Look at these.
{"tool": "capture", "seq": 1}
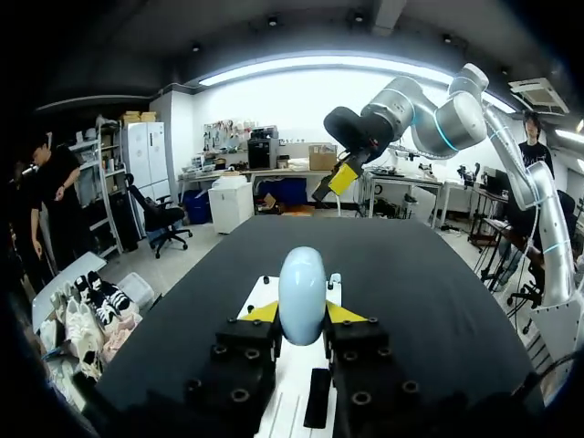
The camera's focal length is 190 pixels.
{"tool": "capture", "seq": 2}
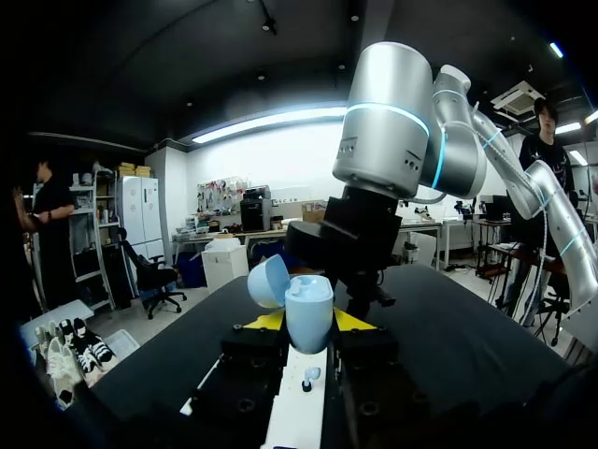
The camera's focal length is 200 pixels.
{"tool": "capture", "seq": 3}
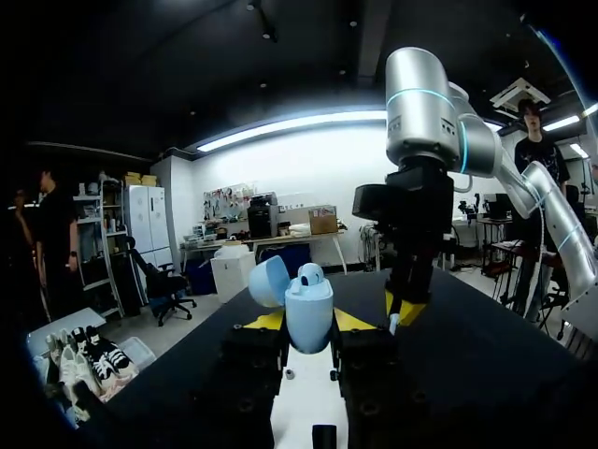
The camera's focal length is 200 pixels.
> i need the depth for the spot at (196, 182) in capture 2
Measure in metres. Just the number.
3.32
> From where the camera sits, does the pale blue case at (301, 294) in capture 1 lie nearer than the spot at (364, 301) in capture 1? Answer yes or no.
yes
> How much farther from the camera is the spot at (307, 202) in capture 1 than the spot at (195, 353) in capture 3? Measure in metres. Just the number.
2.91
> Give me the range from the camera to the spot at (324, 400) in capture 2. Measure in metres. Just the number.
0.17
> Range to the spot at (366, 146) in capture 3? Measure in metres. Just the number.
2.98
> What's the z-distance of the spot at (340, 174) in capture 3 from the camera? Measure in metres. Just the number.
3.07
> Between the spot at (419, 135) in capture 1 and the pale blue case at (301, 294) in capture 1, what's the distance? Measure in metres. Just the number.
0.41
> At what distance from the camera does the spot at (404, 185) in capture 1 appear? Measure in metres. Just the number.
2.81
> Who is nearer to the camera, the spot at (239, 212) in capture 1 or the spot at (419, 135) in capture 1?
spot at (419, 135) in capture 1
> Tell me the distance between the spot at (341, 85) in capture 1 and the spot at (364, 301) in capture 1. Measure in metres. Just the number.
3.30
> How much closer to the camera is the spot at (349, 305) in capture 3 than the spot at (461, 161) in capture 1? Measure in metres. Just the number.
1.98
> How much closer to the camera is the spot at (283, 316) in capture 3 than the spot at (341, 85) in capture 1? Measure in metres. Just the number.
2.33
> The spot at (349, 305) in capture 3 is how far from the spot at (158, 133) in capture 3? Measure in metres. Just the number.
4.49
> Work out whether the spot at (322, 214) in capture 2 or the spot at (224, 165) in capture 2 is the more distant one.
spot at (224, 165) in capture 2
